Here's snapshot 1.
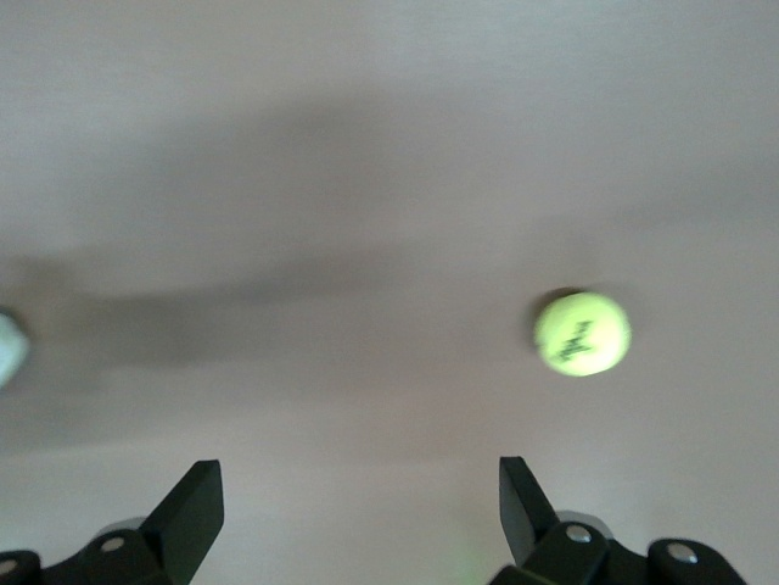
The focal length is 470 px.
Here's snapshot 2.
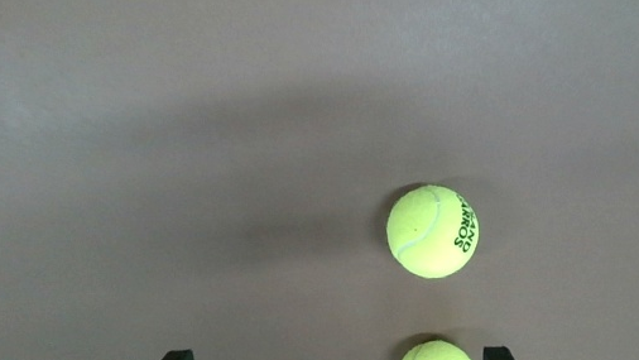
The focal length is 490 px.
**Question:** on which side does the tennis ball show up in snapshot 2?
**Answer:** right

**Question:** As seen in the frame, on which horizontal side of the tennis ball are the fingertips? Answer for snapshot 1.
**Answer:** left

